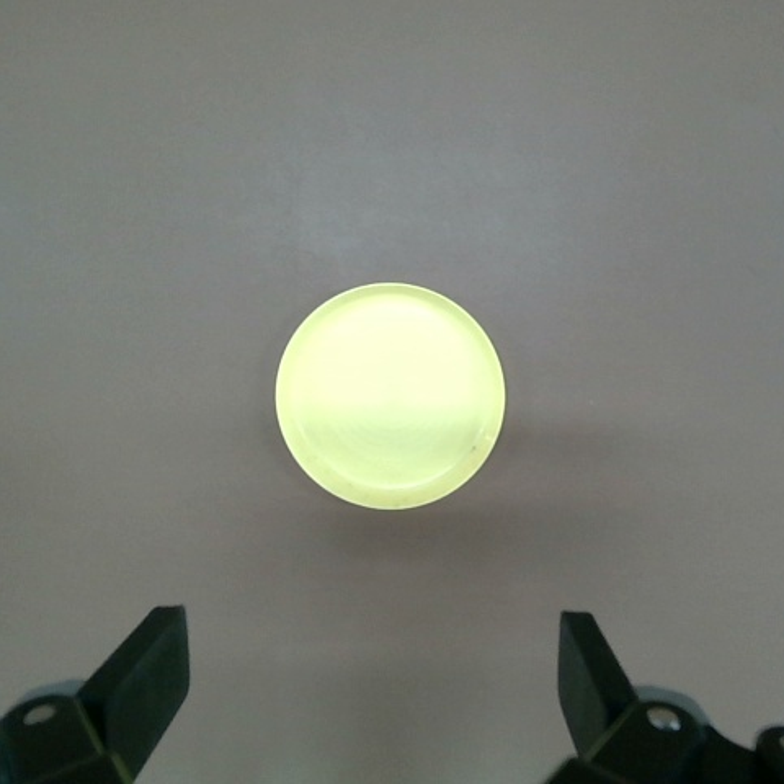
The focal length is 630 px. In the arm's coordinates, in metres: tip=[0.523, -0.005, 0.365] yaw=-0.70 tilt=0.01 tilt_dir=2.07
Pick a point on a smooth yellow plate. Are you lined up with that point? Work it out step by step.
Smooth yellow plate: pixel (389, 387)
Going straight down, the gripper lands at: (405, 415)
Error right in the image: about -0.014 m
Error up in the image: about 0.024 m
Image right, in the arm's axes = (cos(yaw), sin(yaw)) = (cos(-0.70), sin(-0.70)) = (0.765, -0.644)
Image up, in the arm's axes = (-sin(yaw), cos(yaw)) = (0.644, 0.765)
Move = error right * image right + error up * image up = -0.014 * (0.765, -0.644) + 0.024 * (0.644, 0.765) = (0.005, 0.027) m
Target = tip + move = (0.523, -0.005) + (0.005, 0.027) = (0.528, 0.022) m
Distance to move = sqrt(0.005^2 + 0.027^2) = 0.027 m
Lined up (within 0.02 m)? 0.027 >= 0.02, so no
